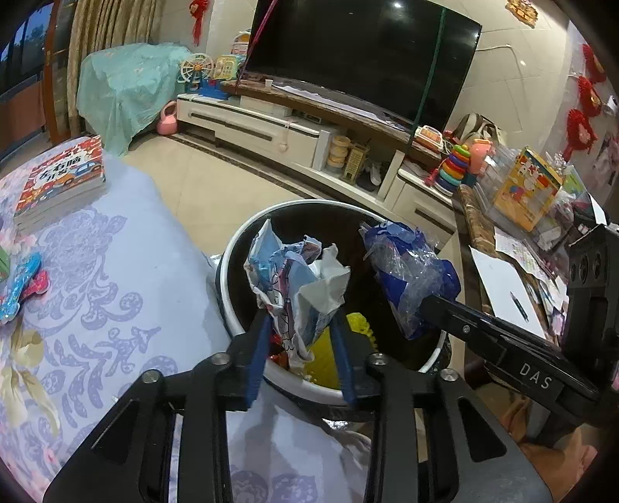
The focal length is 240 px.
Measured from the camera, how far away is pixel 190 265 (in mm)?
187

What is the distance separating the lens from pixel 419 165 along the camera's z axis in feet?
3.10

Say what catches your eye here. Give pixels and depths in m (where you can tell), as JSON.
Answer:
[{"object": "white-rimmed trash bin", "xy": [248, 232]}, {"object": "floral cover", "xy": [97, 290], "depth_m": 0.149}, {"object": "cluttered side table", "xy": [515, 279]}]

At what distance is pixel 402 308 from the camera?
0.14 meters

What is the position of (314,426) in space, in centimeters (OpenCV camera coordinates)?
(1.1, 11.7, 13.1)

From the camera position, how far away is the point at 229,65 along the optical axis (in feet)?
3.81

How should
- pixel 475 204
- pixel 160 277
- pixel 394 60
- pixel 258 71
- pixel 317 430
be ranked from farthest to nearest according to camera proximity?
pixel 258 71 > pixel 394 60 > pixel 475 204 > pixel 160 277 > pixel 317 430

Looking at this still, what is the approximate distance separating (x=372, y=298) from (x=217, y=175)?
3.826 ft

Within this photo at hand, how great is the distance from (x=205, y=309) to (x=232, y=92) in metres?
1.41

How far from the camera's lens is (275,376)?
130mm

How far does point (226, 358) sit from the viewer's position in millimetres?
76

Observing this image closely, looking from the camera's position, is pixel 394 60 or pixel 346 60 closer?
pixel 394 60

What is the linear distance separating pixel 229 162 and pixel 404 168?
960mm

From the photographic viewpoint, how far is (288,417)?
129mm

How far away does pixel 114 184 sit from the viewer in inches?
9.75

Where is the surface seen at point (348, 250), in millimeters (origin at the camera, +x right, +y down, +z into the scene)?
(61, -4, 285)

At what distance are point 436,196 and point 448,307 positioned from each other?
947 mm

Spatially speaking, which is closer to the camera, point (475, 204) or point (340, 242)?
point (340, 242)
